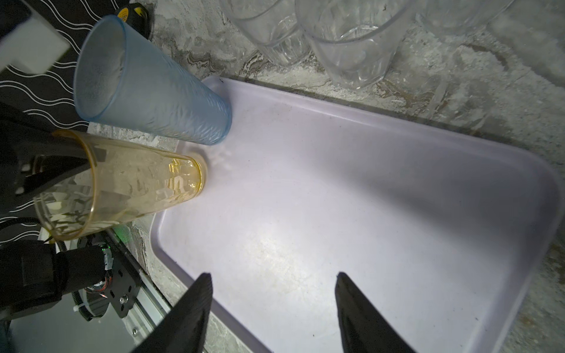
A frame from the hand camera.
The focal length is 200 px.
If a function returns true when its first argument is farther from the camera, does `check(the tape measure, the tall blue tumbler)` return true? Yes.
Stretching a string straight from the camera to each, which of the tall blue tumbler or the tape measure needs more string? The tape measure.
Would the tape measure mostly fit inside a crop of the image's right half? No.
Trimming the picture strip by strip from its top, does the tape measure survive longer than the tall blue tumbler? No.
If each object's y is its pixel distance from the top edge of the image, which is nearer zero, the tape measure or the tall blue tumbler? The tape measure.
